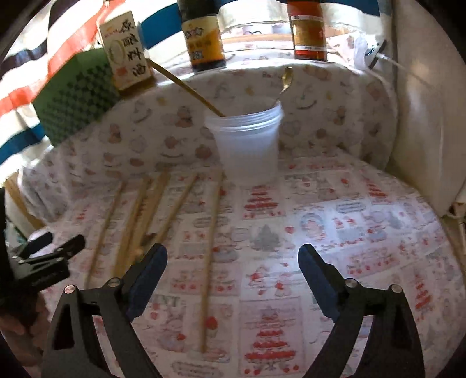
the translucent plastic cup near 247,145 measured width: 0.077 m
distance from camera to the translucent plastic cup near 247,145: 0.195 m
